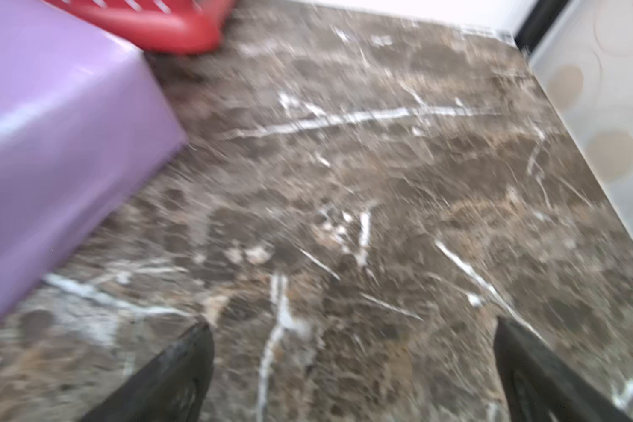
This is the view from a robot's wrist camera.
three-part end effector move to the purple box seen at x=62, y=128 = Left by 0.138 m / up by 0.045 m / forward by 0.065 m
